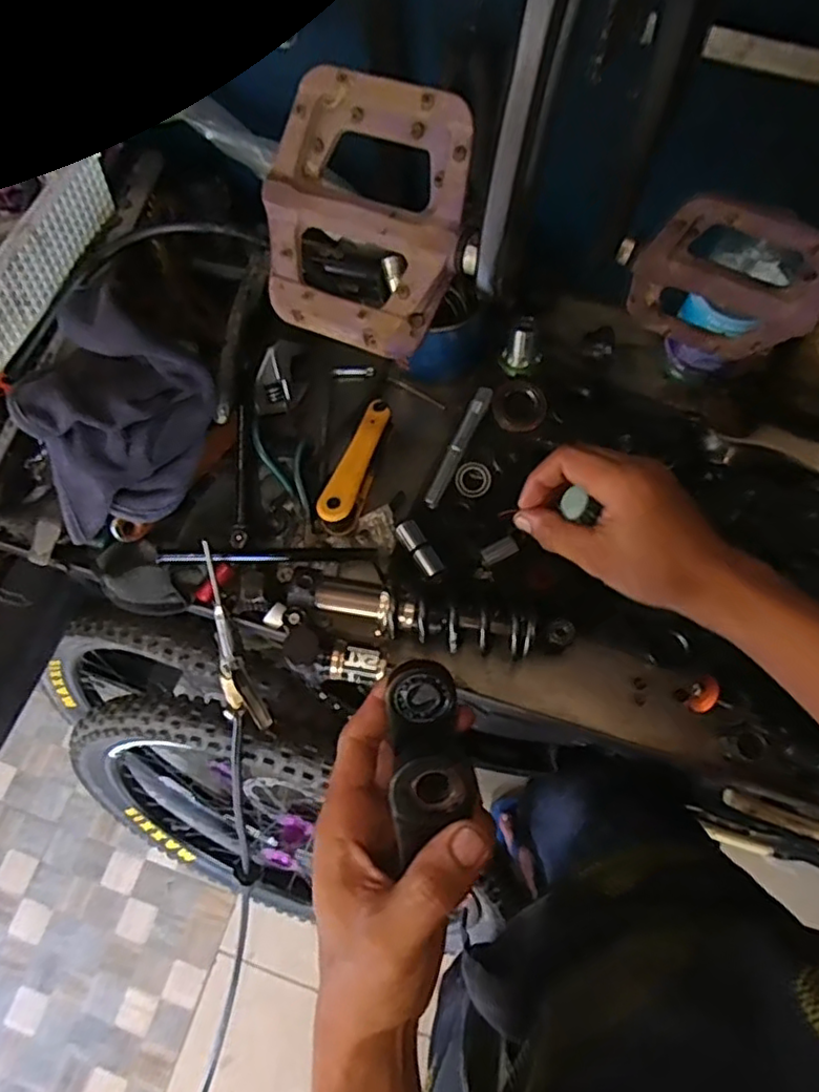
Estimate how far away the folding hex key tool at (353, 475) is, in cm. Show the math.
Opposite edges: (390, 411), (326, 529)
True size across the view ≈ 12.2 cm
Size in pixels = √((390 − 326)² + (529 − 411)²) = 134 px
Focal length ≈ 650 px
Depth = focal length × true size / size in pixels = 650 × 12.2 / 134 = 59.2 cm
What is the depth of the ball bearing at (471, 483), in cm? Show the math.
Opposite edges: (473, 461), (473, 500)
True size across the view ≈ 3.6 cm
Size in pixels = 500 − 461 = 39 px
Depth = focal length × true size / size in pixels = 650 × 3.6 / 39 = 60.0 cm
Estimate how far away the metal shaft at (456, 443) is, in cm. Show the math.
Opposite edges: (488, 388), (428, 507)
True size across the view ≈ 12.6 cm
Size in pixels = √((488 − 428)² + (507 − 388)²) = 133 px
Depth = focal length × true size / size in pixels = 650 × 12.6 / 133 = 61.6 cm
